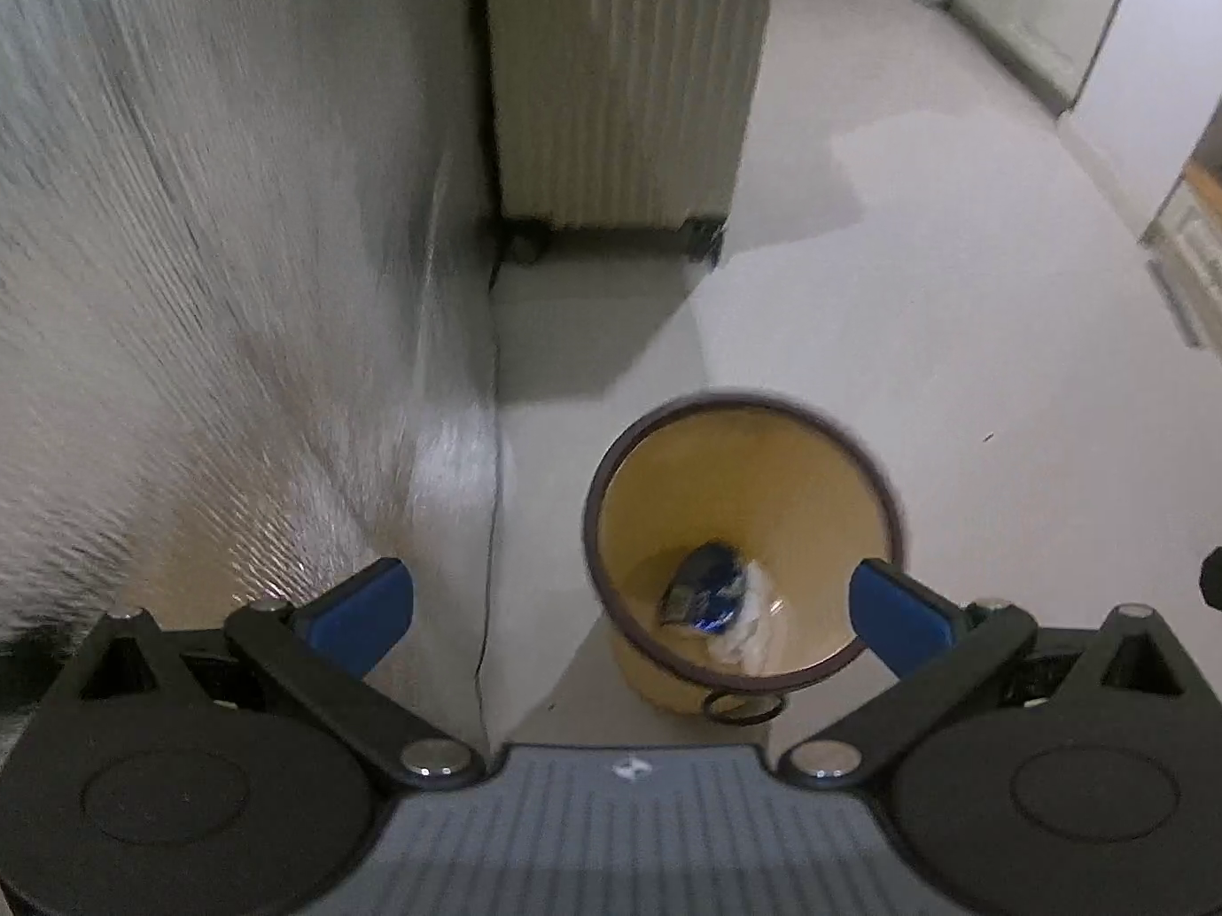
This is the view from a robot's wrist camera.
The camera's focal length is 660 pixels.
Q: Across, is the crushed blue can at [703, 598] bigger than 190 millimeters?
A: No.
